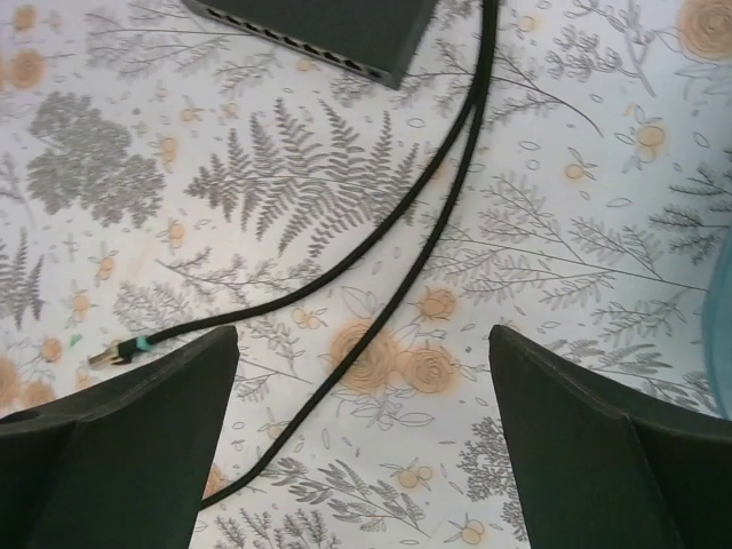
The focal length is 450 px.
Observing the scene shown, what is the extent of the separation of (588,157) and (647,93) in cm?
4.5

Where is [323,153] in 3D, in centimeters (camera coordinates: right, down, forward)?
(-2.7, -7.9, 28.2)

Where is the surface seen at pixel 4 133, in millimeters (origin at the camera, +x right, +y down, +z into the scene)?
(-278, -112, 341)

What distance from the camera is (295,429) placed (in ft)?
0.933

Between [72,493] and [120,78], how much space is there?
333 millimetres

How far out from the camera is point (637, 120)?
241 mm

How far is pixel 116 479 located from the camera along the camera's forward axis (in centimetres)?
7.8

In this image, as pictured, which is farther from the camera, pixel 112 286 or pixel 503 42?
pixel 112 286

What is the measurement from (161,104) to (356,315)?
20.0 cm

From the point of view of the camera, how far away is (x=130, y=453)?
3.26 inches

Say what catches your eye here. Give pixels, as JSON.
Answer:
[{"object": "black cable", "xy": [480, 57]}]

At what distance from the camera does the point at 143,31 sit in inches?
12.33

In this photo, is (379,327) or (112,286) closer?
(379,327)

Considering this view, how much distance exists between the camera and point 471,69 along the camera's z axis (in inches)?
10.30

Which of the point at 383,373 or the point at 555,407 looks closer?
the point at 555,407

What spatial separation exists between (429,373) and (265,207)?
0.147 metres

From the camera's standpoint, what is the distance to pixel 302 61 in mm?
286

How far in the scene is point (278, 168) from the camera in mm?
289
